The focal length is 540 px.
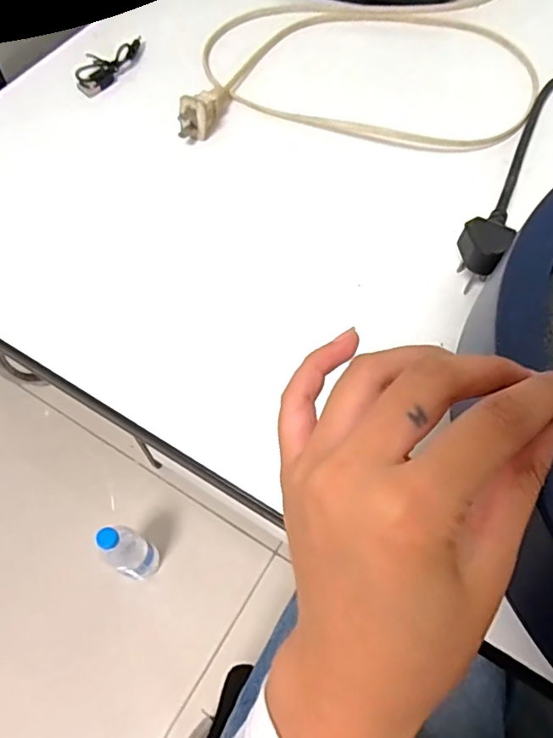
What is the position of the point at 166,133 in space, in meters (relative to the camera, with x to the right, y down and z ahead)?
(-0.079, -0.169, 0.388)

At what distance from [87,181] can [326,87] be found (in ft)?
0.66

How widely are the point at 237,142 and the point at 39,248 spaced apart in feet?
0.51

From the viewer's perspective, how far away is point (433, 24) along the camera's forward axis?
462mm

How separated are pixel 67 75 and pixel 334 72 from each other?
0.677ft

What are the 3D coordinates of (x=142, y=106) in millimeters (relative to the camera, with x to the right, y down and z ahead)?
(-99, -194, 401)

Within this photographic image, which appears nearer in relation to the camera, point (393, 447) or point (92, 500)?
point (393, 447)

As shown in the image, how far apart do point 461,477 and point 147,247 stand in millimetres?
276

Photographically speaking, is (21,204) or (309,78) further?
(309,78)

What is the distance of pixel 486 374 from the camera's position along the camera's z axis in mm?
173

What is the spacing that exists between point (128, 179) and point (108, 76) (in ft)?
0.35

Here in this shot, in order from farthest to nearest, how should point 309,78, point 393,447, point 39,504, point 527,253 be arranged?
point 39,504 > point 309,78 > point 527,253 > point 393,447

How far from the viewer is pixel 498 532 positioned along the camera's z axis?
0.537 feet

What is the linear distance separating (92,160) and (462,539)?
0.34 m

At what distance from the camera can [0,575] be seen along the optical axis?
1002 millimetres

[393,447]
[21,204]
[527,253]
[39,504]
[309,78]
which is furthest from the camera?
[39,504]

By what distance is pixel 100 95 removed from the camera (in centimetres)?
40.7

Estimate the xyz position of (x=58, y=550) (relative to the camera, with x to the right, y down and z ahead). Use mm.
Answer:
(-426, 357, 1063)

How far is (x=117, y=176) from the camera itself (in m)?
0.37

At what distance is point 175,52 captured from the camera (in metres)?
0.43

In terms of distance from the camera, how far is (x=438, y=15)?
0.47 meters

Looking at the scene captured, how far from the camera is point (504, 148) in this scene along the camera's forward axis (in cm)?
37.1
